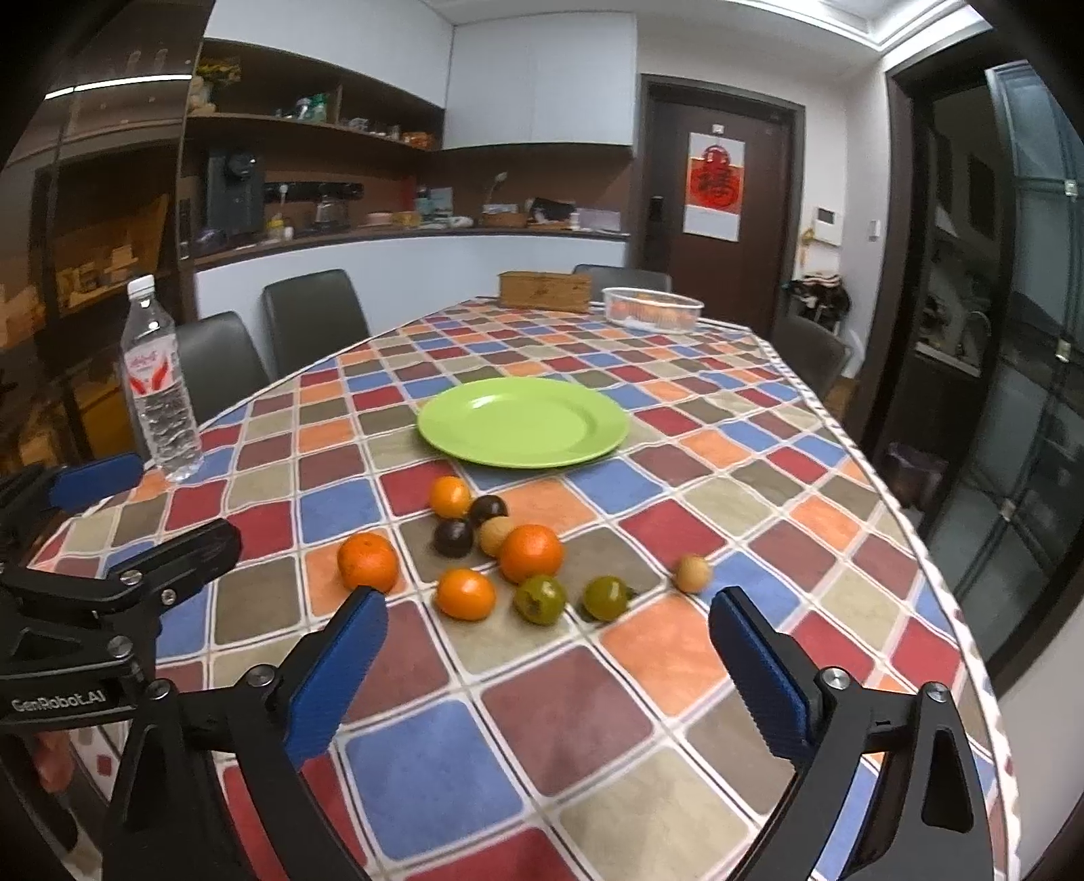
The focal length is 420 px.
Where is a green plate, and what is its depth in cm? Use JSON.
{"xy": [509, 420], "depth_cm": 45.7}
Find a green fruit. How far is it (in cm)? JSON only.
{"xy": [540, 600], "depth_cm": 22.3}
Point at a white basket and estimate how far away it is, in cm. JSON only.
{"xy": [630, 307], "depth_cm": 91.5}
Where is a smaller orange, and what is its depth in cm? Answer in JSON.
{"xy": [366, 558], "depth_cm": 23.0}
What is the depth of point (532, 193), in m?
2.020
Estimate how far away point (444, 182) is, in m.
2.061
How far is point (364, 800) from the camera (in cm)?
13.0
